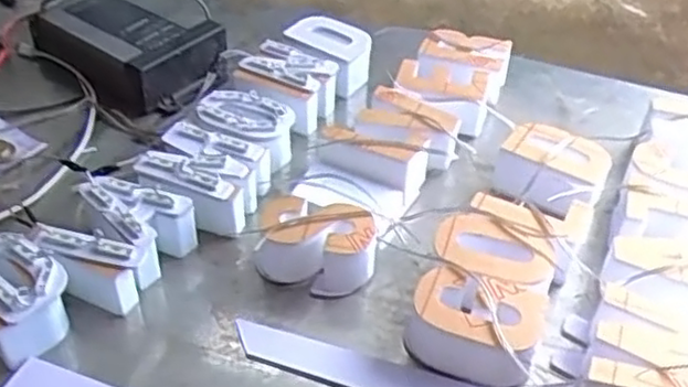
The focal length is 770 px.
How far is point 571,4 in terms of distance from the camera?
2.663 m

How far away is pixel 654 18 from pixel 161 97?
229.0cm

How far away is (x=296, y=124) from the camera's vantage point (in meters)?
0.692

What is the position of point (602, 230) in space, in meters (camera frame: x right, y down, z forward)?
(0.212, 0.031, 0.638)

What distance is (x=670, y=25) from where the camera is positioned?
2.564 meters

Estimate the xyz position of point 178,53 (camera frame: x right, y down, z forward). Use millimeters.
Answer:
(-156, -132, 722)

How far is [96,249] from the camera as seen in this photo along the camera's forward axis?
1.753ft

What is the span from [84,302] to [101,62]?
0.272 metres

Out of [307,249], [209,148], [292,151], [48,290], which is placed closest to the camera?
[48,290]

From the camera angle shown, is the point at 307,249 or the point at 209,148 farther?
the point at 209,148

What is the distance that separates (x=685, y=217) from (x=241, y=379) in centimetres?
35.5

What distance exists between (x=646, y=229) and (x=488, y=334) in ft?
0.560

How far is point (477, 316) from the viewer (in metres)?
0.509

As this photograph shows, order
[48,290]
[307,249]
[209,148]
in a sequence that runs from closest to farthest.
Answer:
1. [48,290]
2. [307,249]
3. [209,148]

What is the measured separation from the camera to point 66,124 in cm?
70.5

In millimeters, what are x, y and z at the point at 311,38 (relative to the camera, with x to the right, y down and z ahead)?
(-31, -152, 750)

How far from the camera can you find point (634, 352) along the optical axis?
49.7 cm

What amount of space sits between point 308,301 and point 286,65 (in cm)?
24.4

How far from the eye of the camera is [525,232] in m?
0.568

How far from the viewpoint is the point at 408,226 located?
0.603 metres

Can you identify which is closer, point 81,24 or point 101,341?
point 101,341

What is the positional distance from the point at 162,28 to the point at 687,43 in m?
2.165

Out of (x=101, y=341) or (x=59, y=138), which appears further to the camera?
(x=59, y=138)
